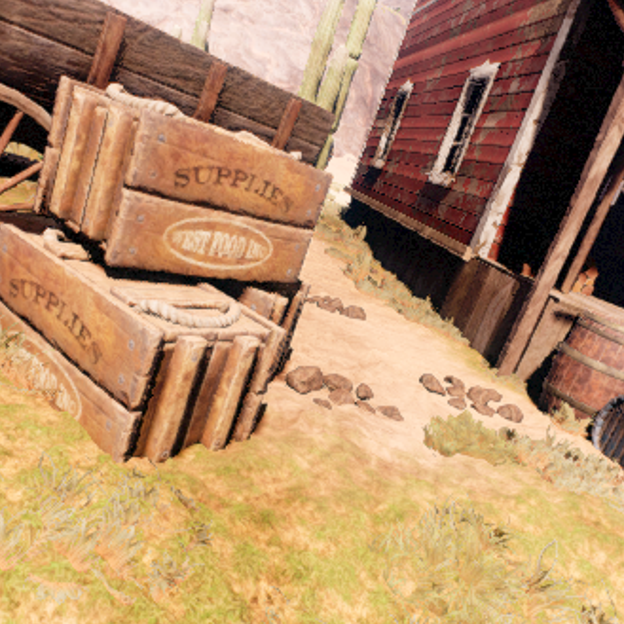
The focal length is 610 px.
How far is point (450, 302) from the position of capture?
292 inches

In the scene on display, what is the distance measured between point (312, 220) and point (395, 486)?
4.38 feet

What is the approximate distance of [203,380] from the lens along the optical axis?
2.28 metres

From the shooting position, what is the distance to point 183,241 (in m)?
2.53

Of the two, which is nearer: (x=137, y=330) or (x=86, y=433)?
(x=137, y=330)

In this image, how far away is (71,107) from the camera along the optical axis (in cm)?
251

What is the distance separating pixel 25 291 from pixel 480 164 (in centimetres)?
658

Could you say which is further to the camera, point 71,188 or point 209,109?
point 209,109

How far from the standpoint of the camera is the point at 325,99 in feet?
40.6

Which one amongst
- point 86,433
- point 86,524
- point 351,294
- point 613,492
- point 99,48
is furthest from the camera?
point 351,294

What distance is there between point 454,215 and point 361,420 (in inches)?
214

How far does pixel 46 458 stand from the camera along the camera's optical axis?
192 cm

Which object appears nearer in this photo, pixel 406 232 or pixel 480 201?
pixel 480 201

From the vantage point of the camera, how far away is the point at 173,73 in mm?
3392

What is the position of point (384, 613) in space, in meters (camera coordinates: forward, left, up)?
(1.99, -0.24, -1.02)

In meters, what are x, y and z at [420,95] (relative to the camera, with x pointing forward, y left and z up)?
(11.35, -2.01, 3.96)

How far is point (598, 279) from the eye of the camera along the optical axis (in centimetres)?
1418

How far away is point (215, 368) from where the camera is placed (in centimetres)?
230

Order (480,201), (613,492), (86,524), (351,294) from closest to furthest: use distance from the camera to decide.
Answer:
(86,524) → (613,492) → (351,294) → (480,201)

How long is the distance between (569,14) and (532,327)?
11.9 ft

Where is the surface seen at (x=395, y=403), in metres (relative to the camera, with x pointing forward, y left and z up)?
(3.93, -0.55, -0.60)

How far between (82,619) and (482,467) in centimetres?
229

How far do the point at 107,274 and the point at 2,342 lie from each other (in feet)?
1.69
